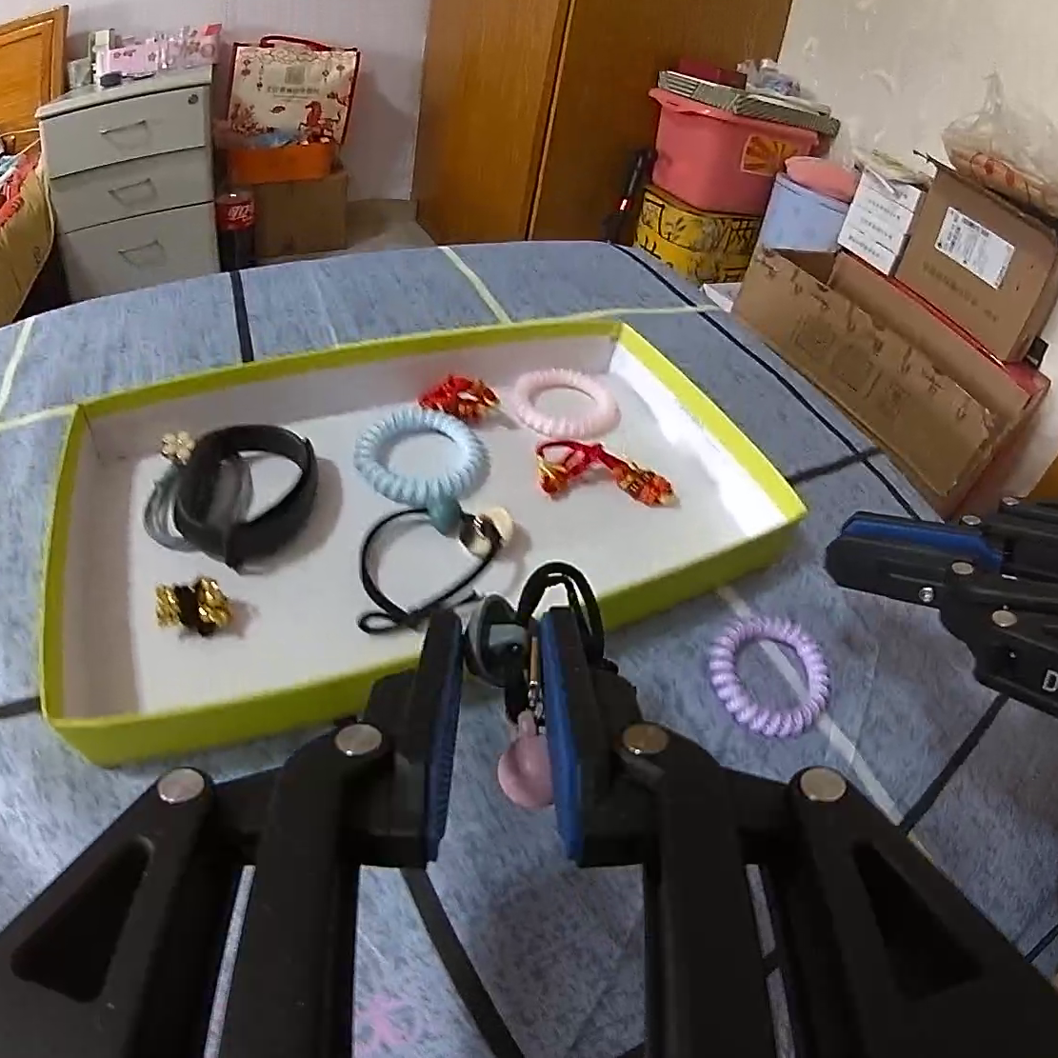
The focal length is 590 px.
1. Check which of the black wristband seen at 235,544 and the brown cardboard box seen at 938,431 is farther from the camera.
brown cardboard box
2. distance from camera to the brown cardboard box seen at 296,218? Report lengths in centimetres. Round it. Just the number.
142
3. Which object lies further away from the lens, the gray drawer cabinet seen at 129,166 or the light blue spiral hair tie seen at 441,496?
gray drawer cabinet
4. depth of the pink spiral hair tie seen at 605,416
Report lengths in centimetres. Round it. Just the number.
28
